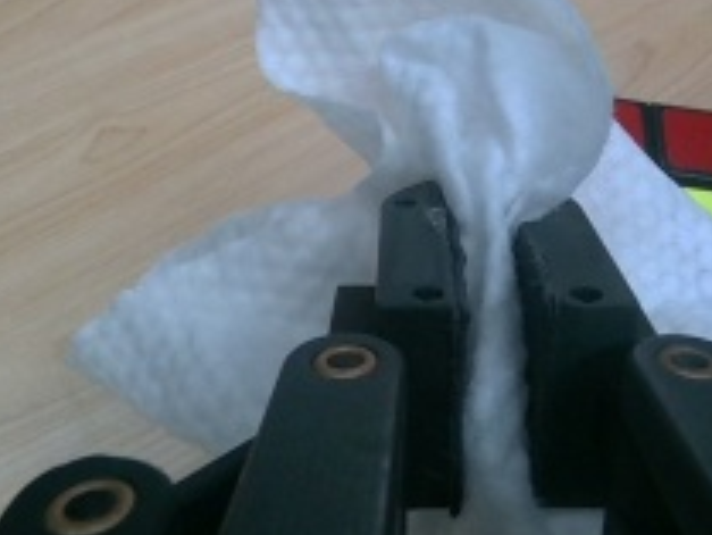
(1) For this photo, is pixel (76, 390) or the white wipe @ (434, 134) closer to the camera?
Solution: the white wipe @ (434, 134)
(2) Which of these two is further from the camera: pixel (526, 233), pixel (301, 178)?
Solution: pixel (301, 178)
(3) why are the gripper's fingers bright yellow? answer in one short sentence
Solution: they aren't yellow, the gripper's fingers are black.
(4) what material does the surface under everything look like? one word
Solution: wood
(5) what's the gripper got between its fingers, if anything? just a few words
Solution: a white, textured wipe or cloth
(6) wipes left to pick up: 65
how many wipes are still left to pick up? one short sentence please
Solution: there are 65 wipes left to pick up.
(7) Give me the range from the camera to pixel (655, 1). I need it in inches. Say it as you would aloud.
Solution: ten inches
(8) Compute the depth of pixel (209, 182) in camera coordinates. I need it in inches. Say it as you would aloud.
Solution: nine inches
